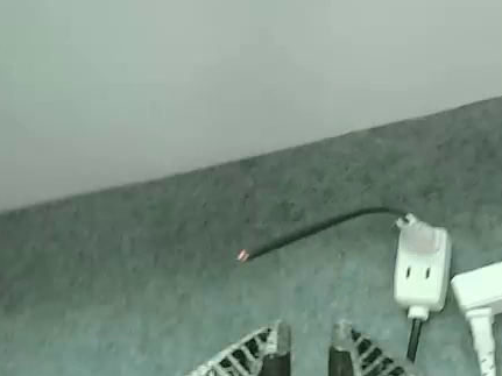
Suppose the white plug gets towed away from the white outlet socket. Which side of the white plug is at the front, right or left?
Right.
Split the photo with one vertical cut so the white plug and the white outlet socket land in different parts: is the white outlet socket in the right or left part?
Left.
